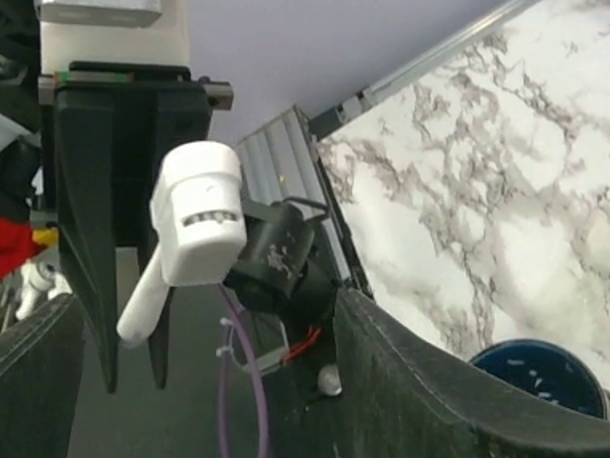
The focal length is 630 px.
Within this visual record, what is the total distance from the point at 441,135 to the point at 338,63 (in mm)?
183

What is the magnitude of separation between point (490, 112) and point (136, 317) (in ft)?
1.665

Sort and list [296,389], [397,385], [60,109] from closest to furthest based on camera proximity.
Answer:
[397,385] < [60,109] < [296,389]

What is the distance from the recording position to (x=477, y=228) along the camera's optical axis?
0.596 metres

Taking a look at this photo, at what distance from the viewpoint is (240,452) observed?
1.967 ft

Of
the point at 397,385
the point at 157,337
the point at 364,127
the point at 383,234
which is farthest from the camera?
the point at 364,127

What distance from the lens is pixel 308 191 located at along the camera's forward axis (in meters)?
0.733

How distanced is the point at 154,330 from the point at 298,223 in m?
0.301

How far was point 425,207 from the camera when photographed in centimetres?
63.8

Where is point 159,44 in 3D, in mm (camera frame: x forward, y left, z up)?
(242, 57, 73)

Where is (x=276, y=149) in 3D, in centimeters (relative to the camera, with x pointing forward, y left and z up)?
(80.4, 3.8, 10.1)

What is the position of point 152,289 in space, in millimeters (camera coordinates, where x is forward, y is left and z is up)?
(243, 60, -24)

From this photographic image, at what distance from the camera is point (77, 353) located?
13.4cm

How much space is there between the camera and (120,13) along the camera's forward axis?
0.669 feet

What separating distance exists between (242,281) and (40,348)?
427 mm

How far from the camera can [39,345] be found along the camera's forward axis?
10.6 centimetres

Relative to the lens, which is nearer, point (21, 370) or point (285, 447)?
point (21, 370)

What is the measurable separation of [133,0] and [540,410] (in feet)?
0.578

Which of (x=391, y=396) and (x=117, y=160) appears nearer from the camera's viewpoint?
(x=391, y=396)

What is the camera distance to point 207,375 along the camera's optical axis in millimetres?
668

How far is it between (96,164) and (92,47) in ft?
0.148

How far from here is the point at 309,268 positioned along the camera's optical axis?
590mm

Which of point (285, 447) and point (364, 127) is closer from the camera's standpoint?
point (285, 447)
